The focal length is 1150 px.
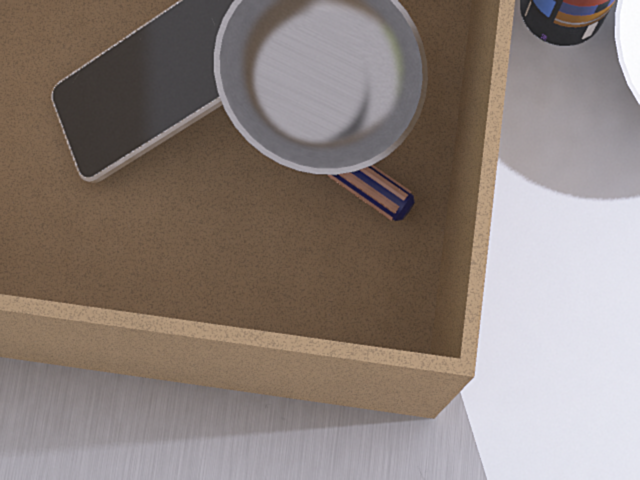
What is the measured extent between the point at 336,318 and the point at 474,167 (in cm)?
15.6

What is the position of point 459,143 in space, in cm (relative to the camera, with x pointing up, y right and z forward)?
(5.5, 8.0, 65.6)

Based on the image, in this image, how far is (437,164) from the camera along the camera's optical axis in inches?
27.06

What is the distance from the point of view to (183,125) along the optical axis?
0.651 meters

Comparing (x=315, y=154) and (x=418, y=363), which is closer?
(x=418, y=363)

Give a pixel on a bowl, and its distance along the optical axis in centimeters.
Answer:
(321,79), 63.0 centimeters

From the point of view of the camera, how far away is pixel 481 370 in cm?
65.9

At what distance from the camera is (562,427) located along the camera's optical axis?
2.134ft

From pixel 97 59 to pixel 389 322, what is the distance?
9.12 inches

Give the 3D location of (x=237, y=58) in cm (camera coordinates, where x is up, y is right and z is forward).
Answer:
(9.7, -4.4, 61.3)

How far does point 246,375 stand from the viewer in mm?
586

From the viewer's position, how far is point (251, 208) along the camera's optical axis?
0.680 metres

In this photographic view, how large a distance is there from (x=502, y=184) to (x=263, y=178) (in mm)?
143

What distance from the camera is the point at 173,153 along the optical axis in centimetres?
68.8

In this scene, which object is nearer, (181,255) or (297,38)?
(297,38)

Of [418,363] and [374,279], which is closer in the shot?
[418,363]

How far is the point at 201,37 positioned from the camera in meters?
0.650

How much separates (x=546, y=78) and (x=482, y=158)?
0.213m
